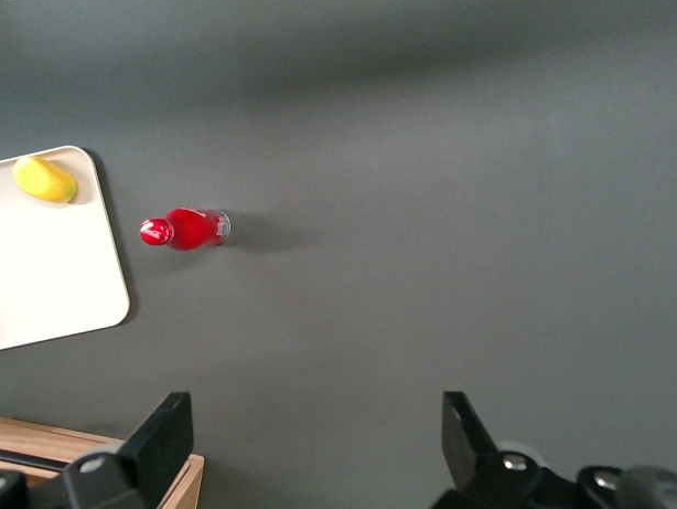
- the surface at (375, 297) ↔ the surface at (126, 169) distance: 40.8 centimeters
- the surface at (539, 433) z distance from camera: 63.6 centimeters
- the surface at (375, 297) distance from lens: 62.3 centimeters
